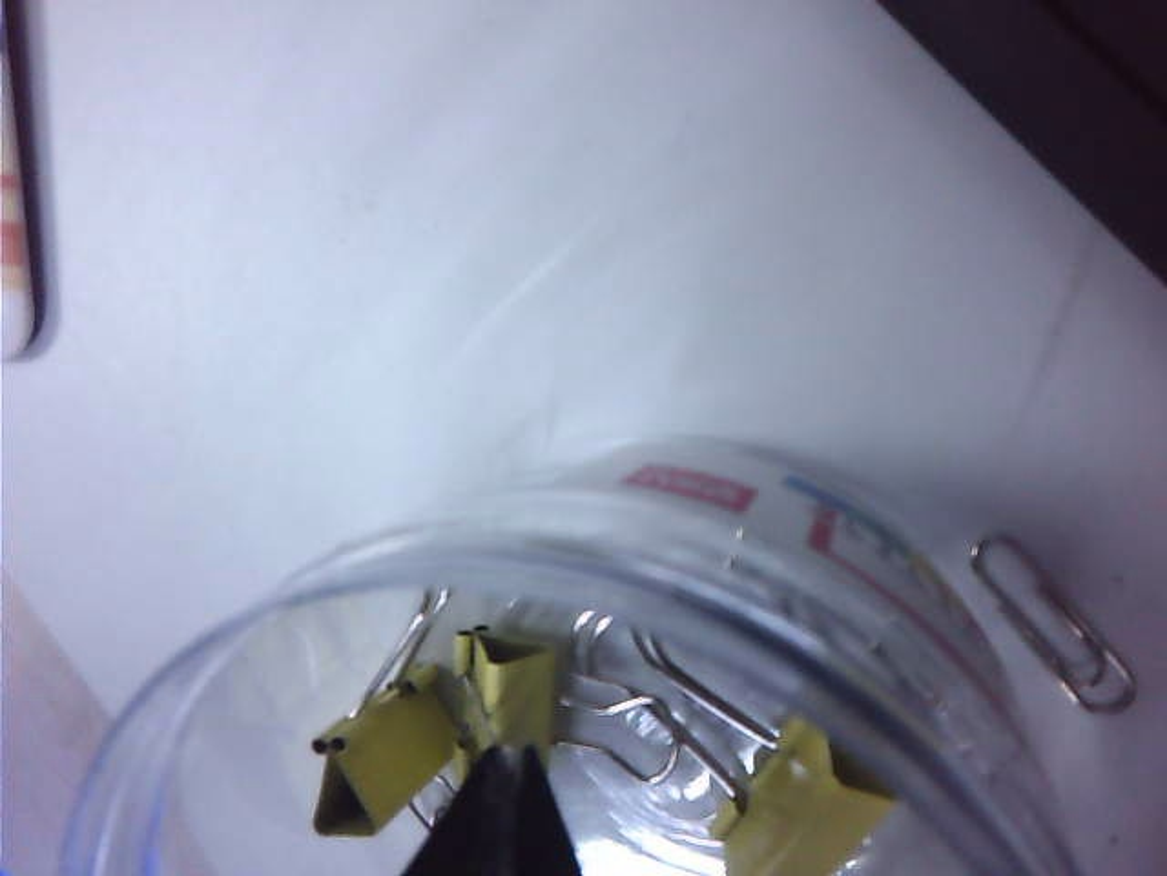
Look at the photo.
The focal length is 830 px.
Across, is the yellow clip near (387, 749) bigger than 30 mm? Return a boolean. false
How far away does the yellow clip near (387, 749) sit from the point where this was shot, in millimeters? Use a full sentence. The distance between the camera and the yellow clip near (387, 749) comes out to 125 mm.
